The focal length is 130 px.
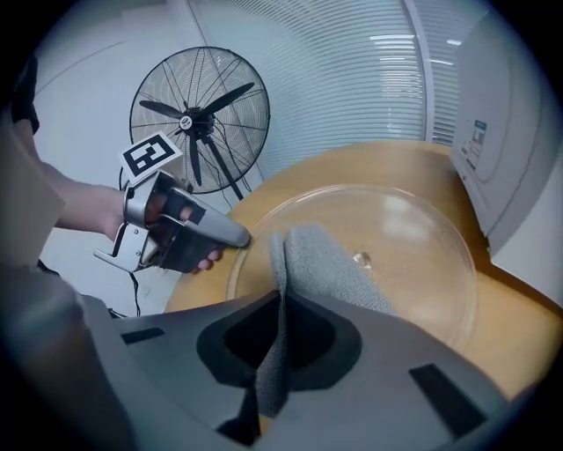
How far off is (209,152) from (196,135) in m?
0.13

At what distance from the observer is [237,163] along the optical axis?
704mm

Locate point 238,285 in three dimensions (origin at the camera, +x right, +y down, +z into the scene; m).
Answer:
(-0.049, 0.068, 0.138)

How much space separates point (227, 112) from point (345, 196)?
2.477ft

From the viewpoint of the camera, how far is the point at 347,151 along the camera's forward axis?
0.35m

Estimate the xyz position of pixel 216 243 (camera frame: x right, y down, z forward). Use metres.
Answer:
(-0.089, 0.025, 0.169)

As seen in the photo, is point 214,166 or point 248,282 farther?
point 214,166

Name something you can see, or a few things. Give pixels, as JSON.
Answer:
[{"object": "grey cloth", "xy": [323, 262]}]

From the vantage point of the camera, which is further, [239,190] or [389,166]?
[239,190]

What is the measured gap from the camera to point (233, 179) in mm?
751

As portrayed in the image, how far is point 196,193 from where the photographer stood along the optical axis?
0.69m

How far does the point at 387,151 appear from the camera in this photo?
0.939 feet

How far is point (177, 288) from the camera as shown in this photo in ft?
0.54

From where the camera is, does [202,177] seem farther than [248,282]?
Yes

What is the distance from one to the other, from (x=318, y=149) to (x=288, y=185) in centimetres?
56.5

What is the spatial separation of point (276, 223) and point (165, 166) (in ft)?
0.48

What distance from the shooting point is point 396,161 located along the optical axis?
235 mm

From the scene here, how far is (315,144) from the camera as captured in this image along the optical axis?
67.4 cm
